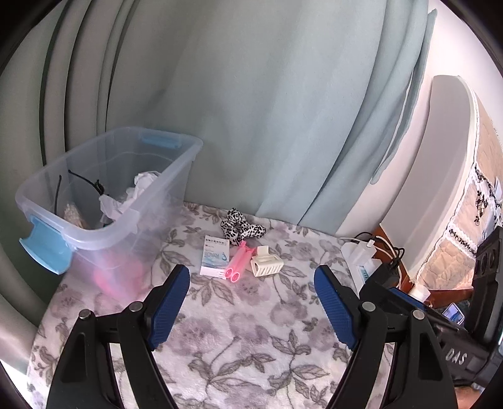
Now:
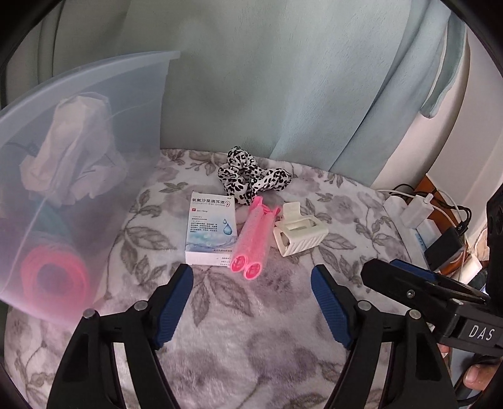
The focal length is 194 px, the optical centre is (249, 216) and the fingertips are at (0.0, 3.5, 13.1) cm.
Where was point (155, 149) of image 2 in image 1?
[180, 202]
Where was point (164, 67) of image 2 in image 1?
[193, 157]
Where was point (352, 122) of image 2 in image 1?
[312, 192]
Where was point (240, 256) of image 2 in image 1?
[229, 269]
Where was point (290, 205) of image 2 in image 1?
[262, 247]
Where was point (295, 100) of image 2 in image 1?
[273, 178]
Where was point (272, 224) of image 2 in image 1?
[249, 257]
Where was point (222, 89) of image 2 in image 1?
[227, 168]
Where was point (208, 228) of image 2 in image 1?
[214, 256]
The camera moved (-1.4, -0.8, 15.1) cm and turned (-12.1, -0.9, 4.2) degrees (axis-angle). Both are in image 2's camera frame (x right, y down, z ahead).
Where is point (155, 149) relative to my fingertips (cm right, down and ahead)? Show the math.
In image 1: (180, 202)
Lens distortion: too large to triangulate
Depth ≈ 24.0 cm
Right of the camera ≈ -13.4 cm
Down from the camera ≈ -9.4 cm
From the fingertips = (right, down, depth) - fingertips = (-13.4, -9.4, 24.0) - (0.0, 3.5, 13.1) = (-13.4, -12.9, 10.9) cm
Between the fingers? no
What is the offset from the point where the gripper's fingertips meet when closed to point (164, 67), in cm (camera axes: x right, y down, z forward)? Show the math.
In image 1: (193, 157)
Lens distortion: too large to triangulate
Depth ≈ 14.4 cm
Right of the camera ≈ -9.0 cm
Down from the camera ≈ -15.7 cm
From the fingertips = (right, down, depth) - fingertips = (-9.0, -15.7, 14.4) - (0.0, 3.5, 13.1) = (-9.0, -19.2, 1.3) cm
Between the fingers? no
